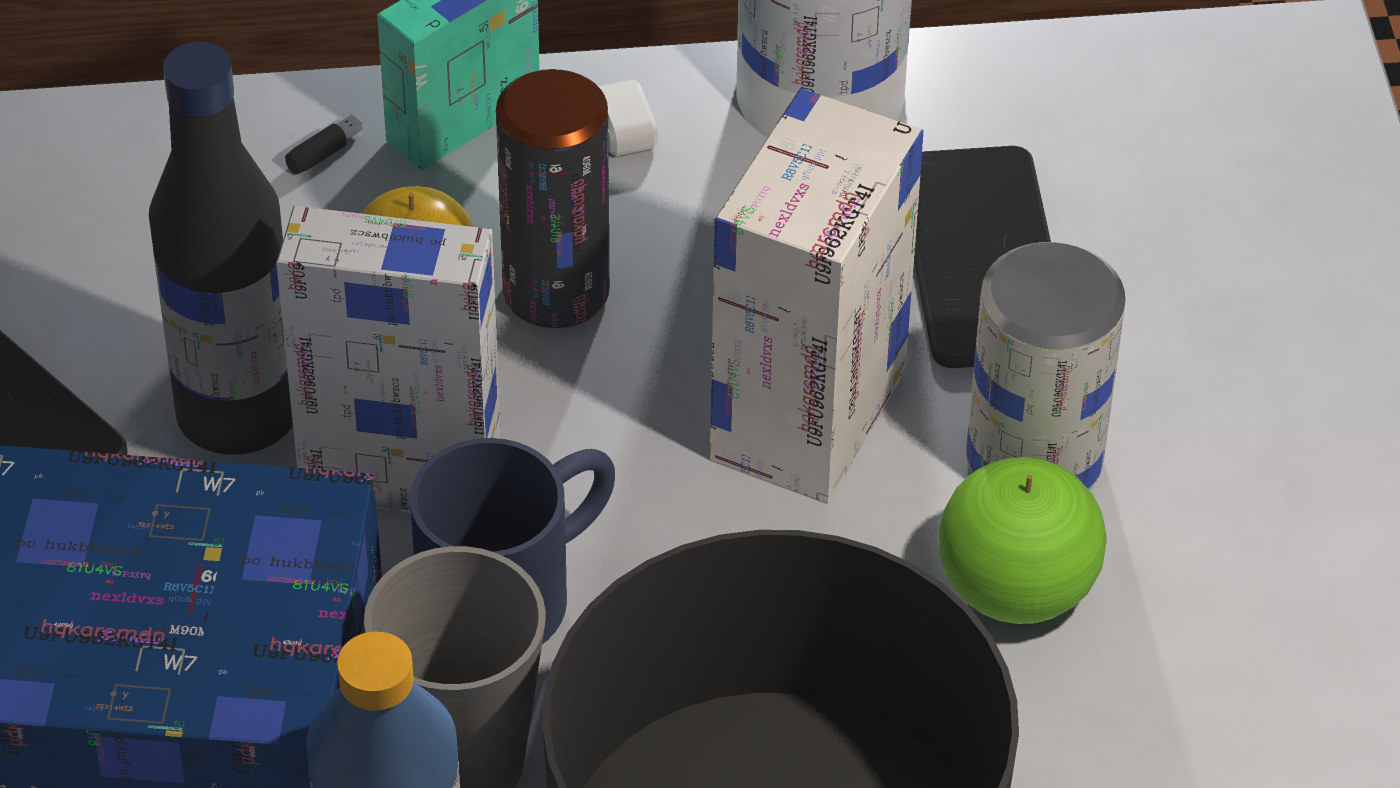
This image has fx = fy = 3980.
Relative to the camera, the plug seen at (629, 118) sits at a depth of 203 cm.
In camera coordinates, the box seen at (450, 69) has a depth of 200 cm.
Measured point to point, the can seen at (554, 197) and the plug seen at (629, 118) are 16 cm apart.
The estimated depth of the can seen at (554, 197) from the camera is 189 cm.
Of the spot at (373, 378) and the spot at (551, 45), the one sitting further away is the spot at (551, 45).
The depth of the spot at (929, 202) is 201 cm.
